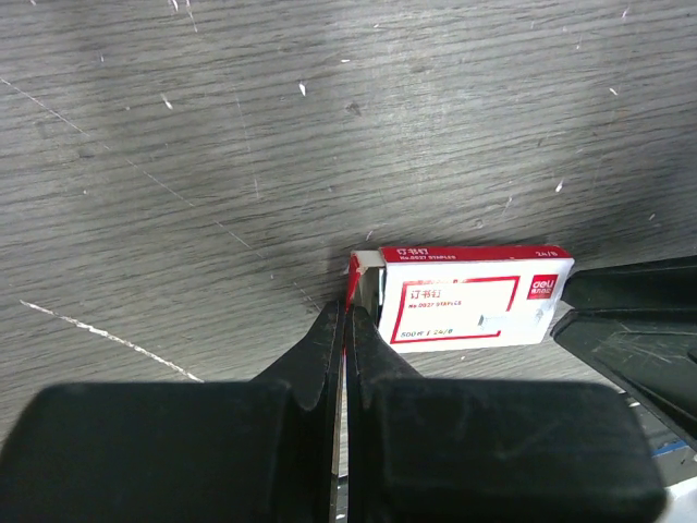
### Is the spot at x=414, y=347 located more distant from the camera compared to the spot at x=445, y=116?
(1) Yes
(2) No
1

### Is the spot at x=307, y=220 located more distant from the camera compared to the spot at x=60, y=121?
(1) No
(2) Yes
2

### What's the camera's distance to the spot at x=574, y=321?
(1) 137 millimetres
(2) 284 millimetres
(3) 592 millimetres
1

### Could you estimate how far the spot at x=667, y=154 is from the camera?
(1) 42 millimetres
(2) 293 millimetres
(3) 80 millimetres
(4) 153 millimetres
4

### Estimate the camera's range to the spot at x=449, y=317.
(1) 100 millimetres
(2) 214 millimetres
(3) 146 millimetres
3

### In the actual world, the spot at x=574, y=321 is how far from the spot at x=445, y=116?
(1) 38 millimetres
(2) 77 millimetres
2

